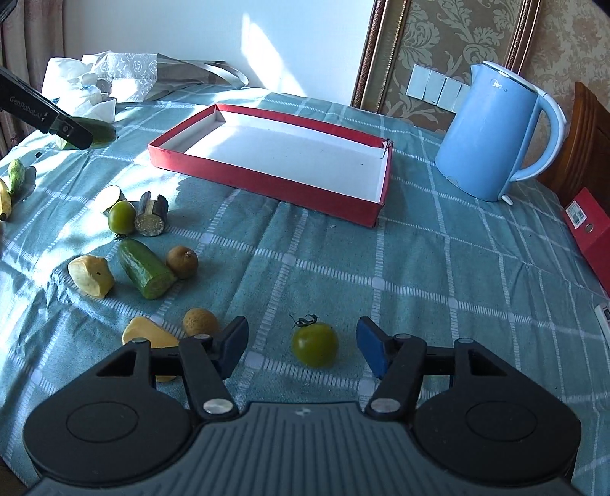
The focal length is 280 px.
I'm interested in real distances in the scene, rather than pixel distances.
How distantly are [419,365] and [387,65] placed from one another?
723 mm

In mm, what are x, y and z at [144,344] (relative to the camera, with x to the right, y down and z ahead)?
(-52, 30, 81)

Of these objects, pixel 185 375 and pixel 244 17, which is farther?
pixel 244 17

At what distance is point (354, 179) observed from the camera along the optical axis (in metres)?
0.380

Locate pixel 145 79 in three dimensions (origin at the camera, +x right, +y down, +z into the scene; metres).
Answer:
(-0.353, -0.393, 0.480)

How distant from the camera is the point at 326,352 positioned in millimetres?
195

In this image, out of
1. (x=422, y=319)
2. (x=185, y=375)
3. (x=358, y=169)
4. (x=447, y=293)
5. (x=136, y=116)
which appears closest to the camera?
(x=185, y=375)

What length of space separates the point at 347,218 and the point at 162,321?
22.0 centimetres

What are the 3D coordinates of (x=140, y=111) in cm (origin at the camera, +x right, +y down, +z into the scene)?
(-34.2, -29.9, 47.5)

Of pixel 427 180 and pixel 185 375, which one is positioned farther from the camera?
pixel 427 180

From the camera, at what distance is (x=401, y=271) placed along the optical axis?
11.34 inches

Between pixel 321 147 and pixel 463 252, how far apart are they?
0.262 meters

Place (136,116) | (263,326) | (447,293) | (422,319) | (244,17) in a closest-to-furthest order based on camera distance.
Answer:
1. (263,326)
2. (422,319)
3. (447,293)
4. (136,116)
5. (244,17)

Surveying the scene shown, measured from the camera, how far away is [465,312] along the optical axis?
0.863 ft

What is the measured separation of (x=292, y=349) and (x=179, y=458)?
172 mm

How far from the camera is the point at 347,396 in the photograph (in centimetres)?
19.7

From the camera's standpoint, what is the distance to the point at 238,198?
0.321 m

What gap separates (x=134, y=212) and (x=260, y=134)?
25.6 cm

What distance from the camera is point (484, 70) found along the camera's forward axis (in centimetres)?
31.8

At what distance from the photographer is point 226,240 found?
280mm

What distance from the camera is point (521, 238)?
0.373 metres

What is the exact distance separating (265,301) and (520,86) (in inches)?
18.37

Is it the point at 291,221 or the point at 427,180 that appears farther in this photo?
the point at 427,180
